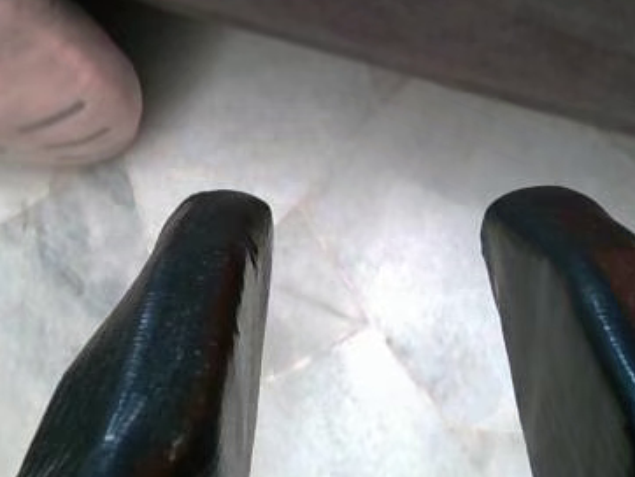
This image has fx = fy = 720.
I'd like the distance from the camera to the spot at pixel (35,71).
598 millimetres.
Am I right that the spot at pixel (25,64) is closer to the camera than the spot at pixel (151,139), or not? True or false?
True.
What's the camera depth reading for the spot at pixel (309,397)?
693 millimetres.
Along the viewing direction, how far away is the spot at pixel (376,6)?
350 millimetres.
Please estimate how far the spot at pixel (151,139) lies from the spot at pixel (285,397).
316 millimetres.
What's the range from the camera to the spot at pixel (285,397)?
702 millimetres.
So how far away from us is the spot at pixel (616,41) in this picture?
287 millimetres.
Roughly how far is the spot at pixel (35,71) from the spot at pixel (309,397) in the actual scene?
386 millimetres.
